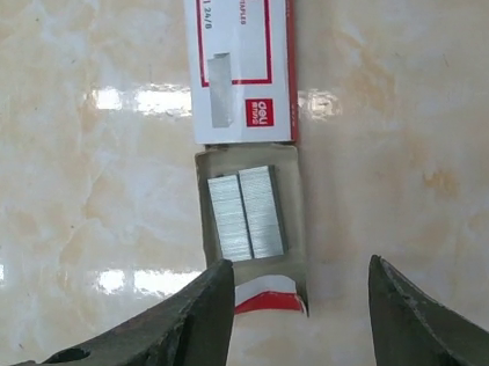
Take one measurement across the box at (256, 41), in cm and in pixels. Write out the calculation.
Actual size: about 3.8 cm
Edge pixels: (188, 45), (293, 40)
Size in the image = sqrt((293 - 188)^2 + (45 - 40)^2) = 105 px
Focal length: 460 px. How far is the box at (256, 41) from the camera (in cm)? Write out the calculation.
Depth = focal length * actual size / size in the image = 460 * 3.8 / 105 = 16.6 cm
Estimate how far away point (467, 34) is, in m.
0.175
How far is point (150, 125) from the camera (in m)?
0.182
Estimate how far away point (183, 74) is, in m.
0.179
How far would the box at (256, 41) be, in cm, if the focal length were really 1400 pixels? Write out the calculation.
Depth = focal length * actual size / size in the image = 1400 * 3.8 / 105 = 50.7 cm
